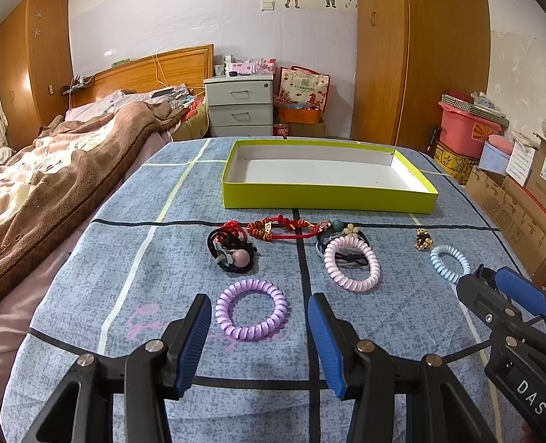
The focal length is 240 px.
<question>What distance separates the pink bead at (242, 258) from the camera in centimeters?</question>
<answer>Around 19.7 centimetres.</answer>
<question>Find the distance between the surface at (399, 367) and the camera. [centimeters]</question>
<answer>Around 6.7 centimetres.</answer>
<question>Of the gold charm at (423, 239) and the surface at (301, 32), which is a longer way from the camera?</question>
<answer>The surface at (301, 32).</answer>
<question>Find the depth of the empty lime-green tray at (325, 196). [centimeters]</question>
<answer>Around 26.4 centimetres.</answer>
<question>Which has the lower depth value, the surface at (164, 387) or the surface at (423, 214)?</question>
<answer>The surface at (164, 387).</answer>
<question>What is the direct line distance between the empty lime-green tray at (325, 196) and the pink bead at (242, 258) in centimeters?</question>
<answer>Around 12.2 centimetres.</answer>
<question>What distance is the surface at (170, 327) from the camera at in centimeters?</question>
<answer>Around 8.4 centimetres.</answer>
